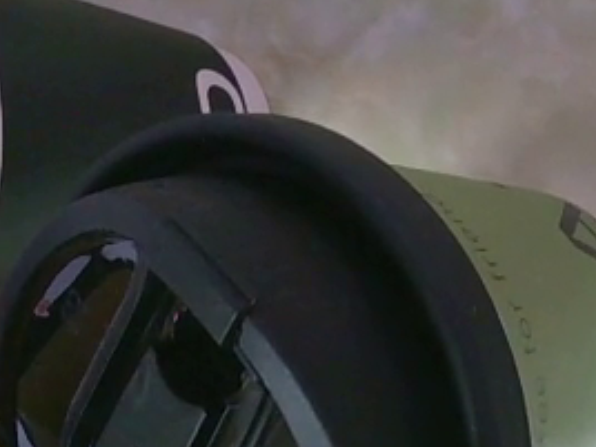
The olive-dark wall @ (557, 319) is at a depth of 4.8 inches.
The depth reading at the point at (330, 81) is 9.6 inches.
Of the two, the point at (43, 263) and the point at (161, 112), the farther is the point at (161, 112).
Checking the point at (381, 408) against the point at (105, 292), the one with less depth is the point at (381, 408).
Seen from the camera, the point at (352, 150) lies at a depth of 4.3 inches.
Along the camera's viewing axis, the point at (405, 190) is 4.1 inches out.
